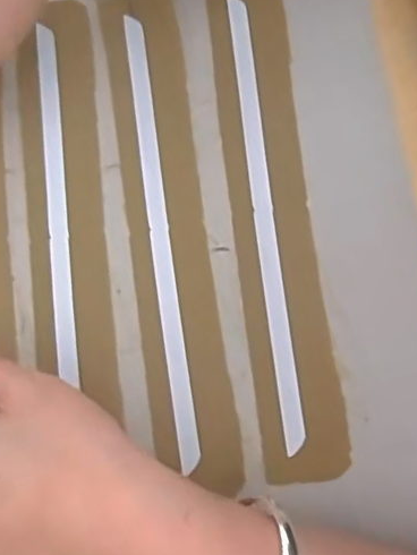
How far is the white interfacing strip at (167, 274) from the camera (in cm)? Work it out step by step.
Edge pixels: (129, 16), (190, 471)
Real size ≈ 23.2 cm
Size in pixels = √((190 - 129)² + (471 - 16)²) = 459 px
Focal length ≈ 670 px
Distance = focal length · real size / size in pixels = 670 · 23.2 / 459 = 33.9 cm
